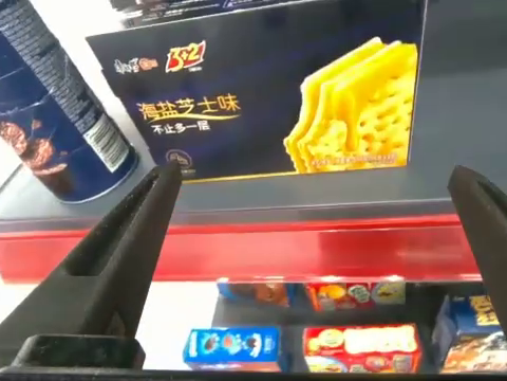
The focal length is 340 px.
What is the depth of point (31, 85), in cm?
18.9
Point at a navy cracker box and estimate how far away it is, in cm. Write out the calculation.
Location: (262, 85)
Edge pixels: (116, 94), (415, 80)
Span in pixels = √((415 - 116)² + (94 - 80)²) = 299 px
Real span ≈ 16.5 cm
Depth = focal length · real span / span in pixels = 340 · 16.5 / 299 = 18.8 cm
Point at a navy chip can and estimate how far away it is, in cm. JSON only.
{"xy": [16, 80], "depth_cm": 18.4}
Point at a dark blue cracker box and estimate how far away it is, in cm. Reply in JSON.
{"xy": [473, 326], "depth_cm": 39.3}
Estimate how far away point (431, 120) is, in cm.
24.0
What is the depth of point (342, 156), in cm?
21.2
